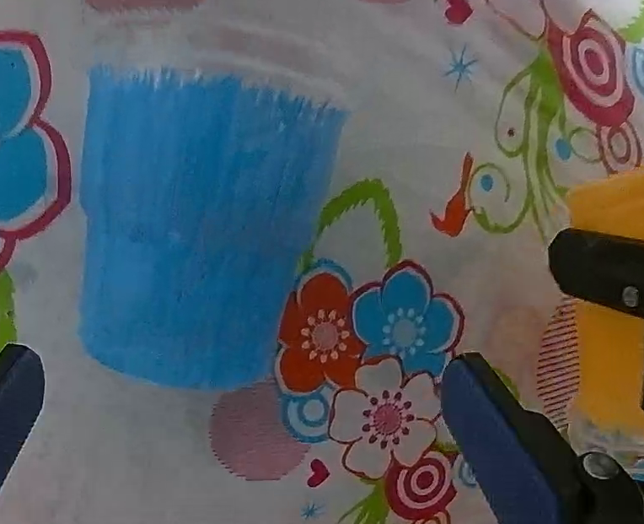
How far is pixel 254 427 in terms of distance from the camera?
169 millimetres

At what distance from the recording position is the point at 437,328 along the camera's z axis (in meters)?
0.183

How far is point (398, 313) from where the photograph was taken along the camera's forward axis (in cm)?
18.0

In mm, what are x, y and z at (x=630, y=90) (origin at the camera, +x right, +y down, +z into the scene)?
(152, -75, 207)

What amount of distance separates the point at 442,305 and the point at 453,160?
5.3 centimetres

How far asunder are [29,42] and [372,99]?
126mm

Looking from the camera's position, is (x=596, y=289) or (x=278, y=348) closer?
(x=596, y=289)

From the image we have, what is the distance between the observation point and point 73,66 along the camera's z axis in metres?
0.155

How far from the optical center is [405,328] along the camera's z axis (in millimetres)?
181

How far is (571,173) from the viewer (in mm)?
197

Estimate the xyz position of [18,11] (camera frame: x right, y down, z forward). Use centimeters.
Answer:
(-10.9, -9.1, 15.0)

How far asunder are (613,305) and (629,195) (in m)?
0.032

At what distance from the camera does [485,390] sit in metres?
0.104

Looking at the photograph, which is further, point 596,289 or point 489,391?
point 596,289

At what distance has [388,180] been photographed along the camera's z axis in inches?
7.06

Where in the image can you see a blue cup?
[204,224]

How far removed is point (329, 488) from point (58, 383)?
0.332 feet

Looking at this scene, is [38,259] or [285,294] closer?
[285,294]
